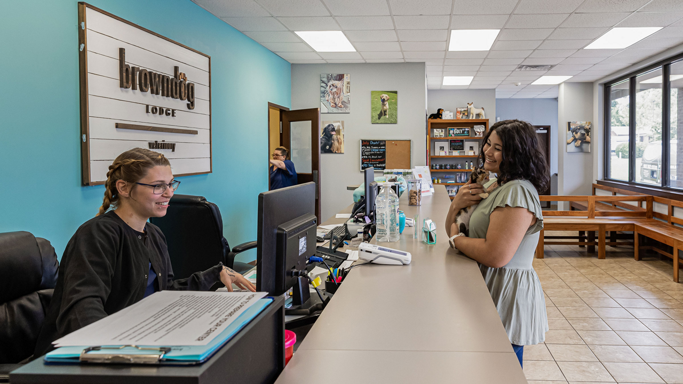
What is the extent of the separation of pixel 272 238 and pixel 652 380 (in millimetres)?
2767

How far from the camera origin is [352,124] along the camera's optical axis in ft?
23.1

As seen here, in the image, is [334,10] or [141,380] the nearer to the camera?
[141,380]

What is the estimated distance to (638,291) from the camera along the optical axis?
4.43m

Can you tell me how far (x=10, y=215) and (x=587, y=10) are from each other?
5116mm

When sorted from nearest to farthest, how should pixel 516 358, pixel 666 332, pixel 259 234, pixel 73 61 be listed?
pixel 516 358 → pixel 259 234 → pixel 73 61 → pixel 666 332

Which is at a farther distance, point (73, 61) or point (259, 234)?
point (73, 61)

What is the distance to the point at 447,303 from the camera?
55.6 inches

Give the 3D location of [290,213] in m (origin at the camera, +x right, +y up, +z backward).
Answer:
(-0.18, -0.07, -1.48)

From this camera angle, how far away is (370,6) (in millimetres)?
4227

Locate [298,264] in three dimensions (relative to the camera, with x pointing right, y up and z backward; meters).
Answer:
(-0.16, -0.27, -1.55)

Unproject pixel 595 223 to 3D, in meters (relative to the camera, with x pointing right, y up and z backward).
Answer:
(3.56, -0.44, -5.93)

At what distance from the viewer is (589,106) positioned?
8773 millimetres

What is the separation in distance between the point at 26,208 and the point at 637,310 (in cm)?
485

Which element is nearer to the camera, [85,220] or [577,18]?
[85,220]

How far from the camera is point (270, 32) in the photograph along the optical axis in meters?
5.11

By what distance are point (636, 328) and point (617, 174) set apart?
18.4 ft

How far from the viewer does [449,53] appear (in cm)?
614

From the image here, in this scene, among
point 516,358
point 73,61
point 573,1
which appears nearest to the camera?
point 516,358

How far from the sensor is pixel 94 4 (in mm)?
2822

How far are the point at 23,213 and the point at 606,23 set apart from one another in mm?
5642

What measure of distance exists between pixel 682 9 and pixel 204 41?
4.86 metres

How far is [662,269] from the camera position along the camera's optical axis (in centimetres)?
527
